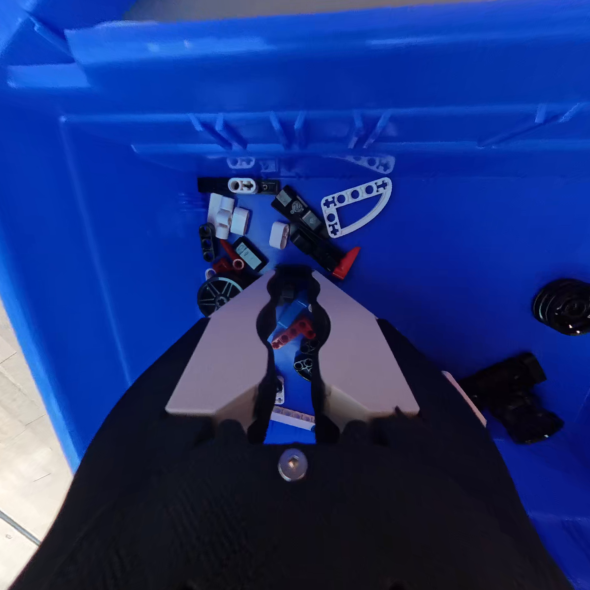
Camera distance of the spot at pixel (230, 378)? Answer in centimetres. Roughly 7.2 cm.
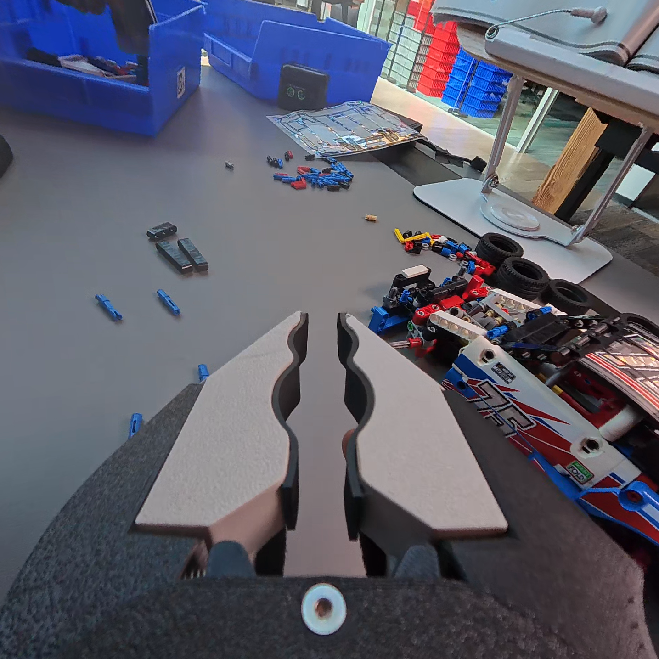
Camera distance of the spot at pixel (230, 319)? Answer in centimetres. Roughly 25.1 cm.
